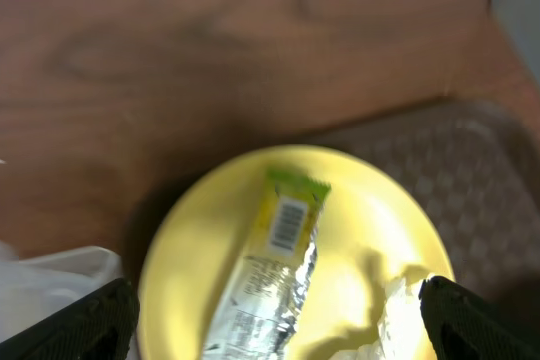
Question: How far are the pincers' tips from the plate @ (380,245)? Answer in mm. Leave out the unit.
Answer: 137

